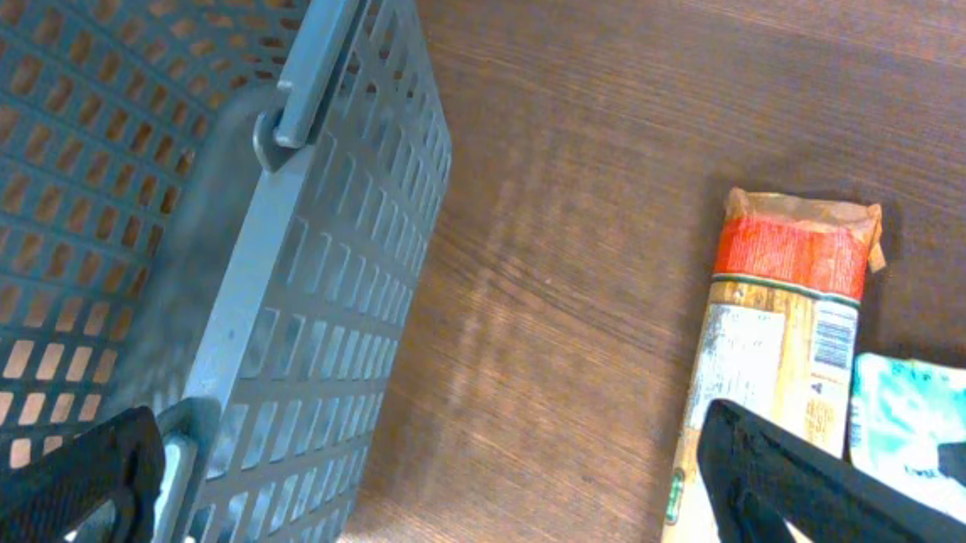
Given the barcode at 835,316 and the grey perforated basket at 132,272, the object more distant from the gripper's fingertips is the grey perforated basket.
Going from the barcode at 835,316 to the green packet at 911,407 in camera left/right, up/down and forward/back terms: 43 mm right, 54 mm down and 4 mm back.
